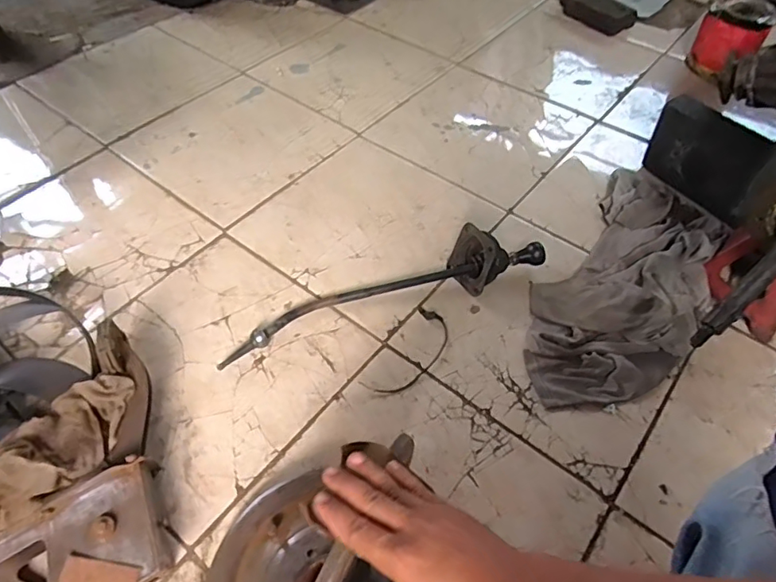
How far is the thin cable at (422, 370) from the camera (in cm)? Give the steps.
Edge pixels: (441, 315), (383, 395)
Physical size ≈ 16.6 cm
Apparent size = √((441 − 383)² + (395 − 315)²) = 99 px
Focal length ≈ 520 px
Depth = focal length × physical size ÷ apparent size = 520 × 16.6 ÷ 99 = 87.2 cm
